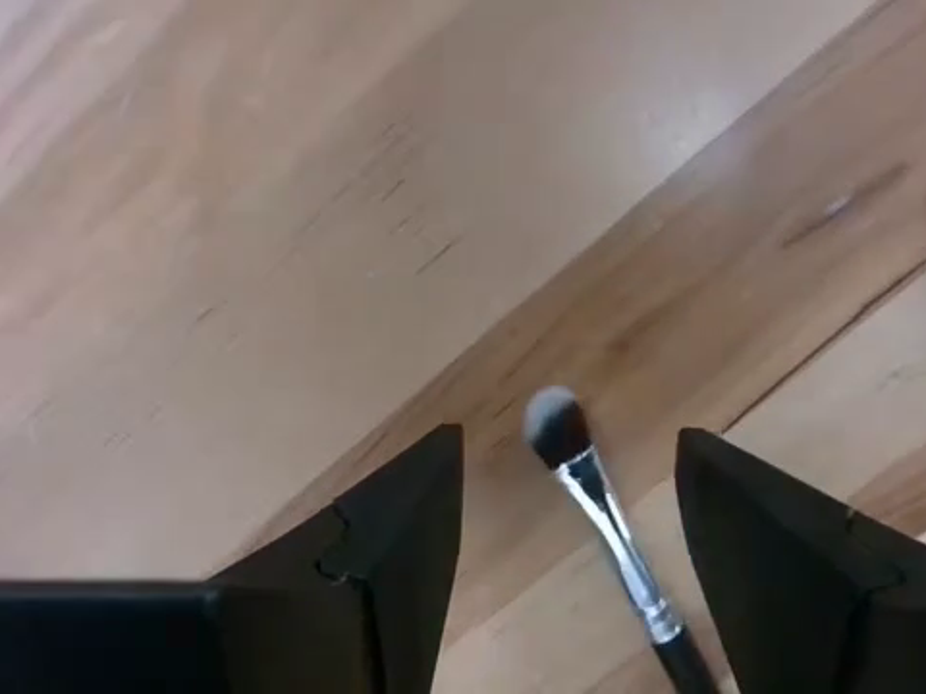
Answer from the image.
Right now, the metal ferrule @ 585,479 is 0.8 centimetres from the gripper tips.
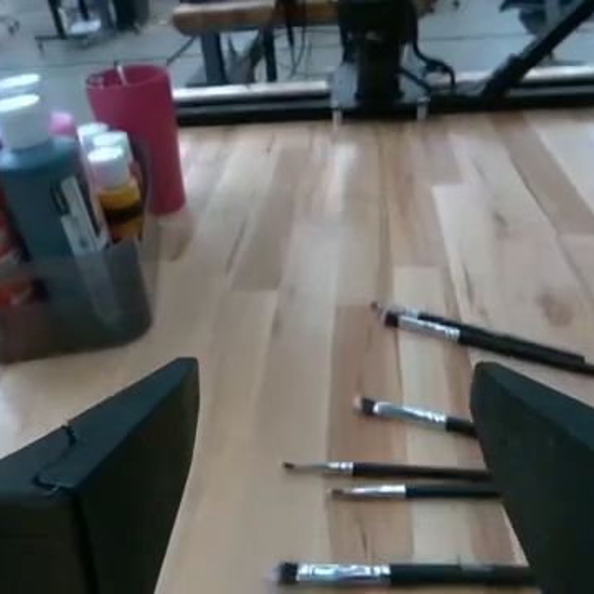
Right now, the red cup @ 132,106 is 42.7 centimetres from the gripper tips.
